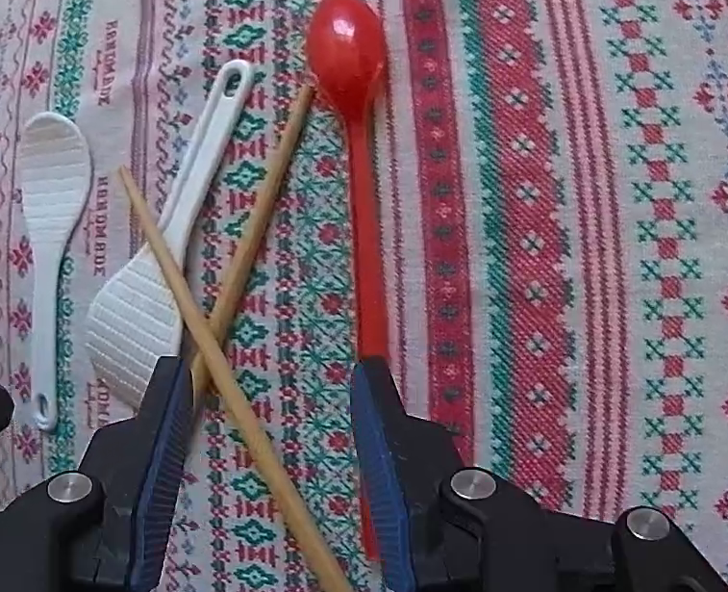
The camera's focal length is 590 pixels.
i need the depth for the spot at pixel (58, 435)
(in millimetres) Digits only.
224
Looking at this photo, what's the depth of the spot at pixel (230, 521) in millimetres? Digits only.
198
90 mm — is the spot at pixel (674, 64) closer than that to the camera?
no
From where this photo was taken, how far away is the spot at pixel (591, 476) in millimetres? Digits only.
162
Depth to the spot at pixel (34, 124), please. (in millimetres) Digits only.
219
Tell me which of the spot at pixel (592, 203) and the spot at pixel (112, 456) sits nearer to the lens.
spot at pixel (112, 456)
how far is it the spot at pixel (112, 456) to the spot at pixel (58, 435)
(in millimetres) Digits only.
170
